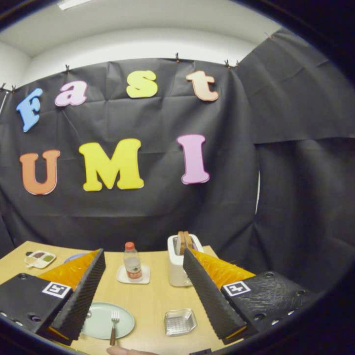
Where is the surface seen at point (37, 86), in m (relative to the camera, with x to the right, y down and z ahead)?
(-1.087, -0.906, 0.687)

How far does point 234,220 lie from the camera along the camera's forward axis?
36.50 inches

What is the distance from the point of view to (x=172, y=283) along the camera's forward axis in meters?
0.46

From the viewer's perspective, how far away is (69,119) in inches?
30.24

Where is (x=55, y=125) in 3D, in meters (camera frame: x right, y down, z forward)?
(-0.763, -0.404, 0.748)

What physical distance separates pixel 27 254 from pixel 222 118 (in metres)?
1.47

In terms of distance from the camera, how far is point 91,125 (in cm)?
79.8

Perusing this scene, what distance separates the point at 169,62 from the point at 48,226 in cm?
158.0

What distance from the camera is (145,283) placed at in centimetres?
47.0

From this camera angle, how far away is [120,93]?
2.742 ft

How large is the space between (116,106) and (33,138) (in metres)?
0.64

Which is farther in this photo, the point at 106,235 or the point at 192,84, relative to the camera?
the point at 192,84

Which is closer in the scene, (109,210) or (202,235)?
(109,210)

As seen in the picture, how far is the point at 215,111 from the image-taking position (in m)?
0.90

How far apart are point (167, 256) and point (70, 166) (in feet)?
2.56

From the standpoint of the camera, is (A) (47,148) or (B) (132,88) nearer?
(A) (47,148)

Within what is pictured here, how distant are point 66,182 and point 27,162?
1.217 feet

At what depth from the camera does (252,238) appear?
906mm

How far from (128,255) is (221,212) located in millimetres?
647

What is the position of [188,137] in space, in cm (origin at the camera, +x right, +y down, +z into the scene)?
(7.3, -26.1, 89.5)

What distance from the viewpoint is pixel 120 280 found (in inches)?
18.66
